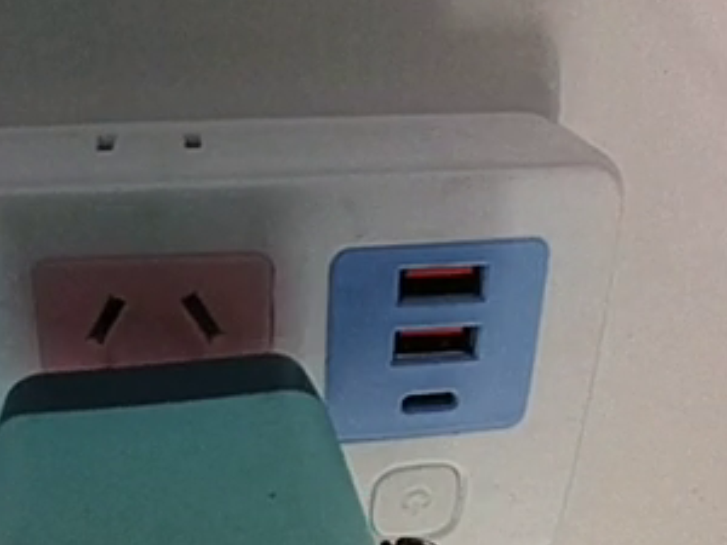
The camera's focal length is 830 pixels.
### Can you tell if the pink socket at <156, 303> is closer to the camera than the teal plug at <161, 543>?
no

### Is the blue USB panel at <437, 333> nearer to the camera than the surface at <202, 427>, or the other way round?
It looks like the surface at <202, 427> is nearer.

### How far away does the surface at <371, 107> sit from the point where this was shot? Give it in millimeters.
Estimated at 144 mm.

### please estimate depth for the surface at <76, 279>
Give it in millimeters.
That's 113 mm.

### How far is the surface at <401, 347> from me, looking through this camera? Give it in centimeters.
It's 12.6 cm away.

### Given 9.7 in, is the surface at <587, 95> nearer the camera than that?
yes

